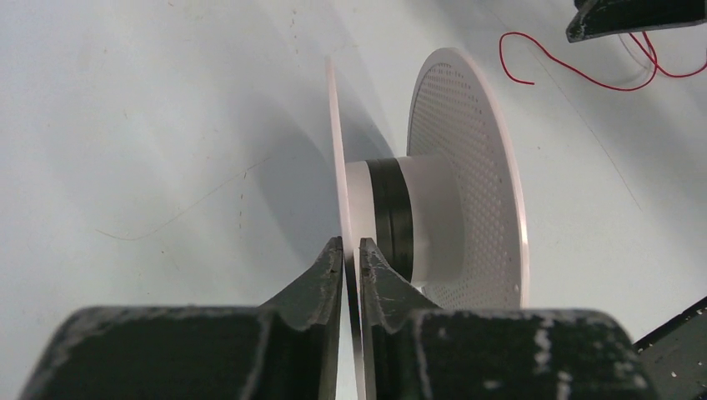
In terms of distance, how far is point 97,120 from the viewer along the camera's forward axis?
0.33 metres

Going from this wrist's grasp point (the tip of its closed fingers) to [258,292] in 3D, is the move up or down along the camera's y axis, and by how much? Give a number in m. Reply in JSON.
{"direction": "down", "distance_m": 0.061}

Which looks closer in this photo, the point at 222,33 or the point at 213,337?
the point at 213,337

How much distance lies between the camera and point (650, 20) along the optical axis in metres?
0.24

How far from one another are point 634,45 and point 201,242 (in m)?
0.46

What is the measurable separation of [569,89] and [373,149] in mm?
202

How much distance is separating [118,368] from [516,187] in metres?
0.14

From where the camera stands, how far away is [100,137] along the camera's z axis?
32.8 cm

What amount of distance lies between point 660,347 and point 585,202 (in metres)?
0.14

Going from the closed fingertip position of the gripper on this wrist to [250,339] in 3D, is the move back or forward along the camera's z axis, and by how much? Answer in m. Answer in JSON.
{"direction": "back", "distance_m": 0.116}

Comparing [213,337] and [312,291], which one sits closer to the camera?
[213,337]

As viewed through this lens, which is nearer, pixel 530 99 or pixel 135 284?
pixel 135 284

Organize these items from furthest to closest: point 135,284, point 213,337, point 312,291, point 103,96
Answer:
point 103,96 > point 135,284 > point 312,291 > point 213,337

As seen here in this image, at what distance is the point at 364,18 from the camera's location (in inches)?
13.83

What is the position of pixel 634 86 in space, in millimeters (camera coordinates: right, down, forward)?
(274, -113, 350)

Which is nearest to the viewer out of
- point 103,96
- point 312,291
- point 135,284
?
point 312,291

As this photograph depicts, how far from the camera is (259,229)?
0.32m

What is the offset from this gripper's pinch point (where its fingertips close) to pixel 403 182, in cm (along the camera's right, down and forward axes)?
(2.7, -2.8, 4.3)

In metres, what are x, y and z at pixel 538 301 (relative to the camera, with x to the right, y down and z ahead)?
(0.164, 0.091, 0.321)

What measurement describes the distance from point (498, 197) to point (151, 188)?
301 mm

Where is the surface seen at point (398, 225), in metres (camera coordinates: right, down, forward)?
(0.022, 0.013, 0.184)

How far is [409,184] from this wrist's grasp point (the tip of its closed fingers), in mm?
59

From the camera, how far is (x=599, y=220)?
0.33m

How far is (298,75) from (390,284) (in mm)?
293

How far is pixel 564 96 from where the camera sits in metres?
0.35

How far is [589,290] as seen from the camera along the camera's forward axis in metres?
0.32

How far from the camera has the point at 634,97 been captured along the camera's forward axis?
348 millimetres
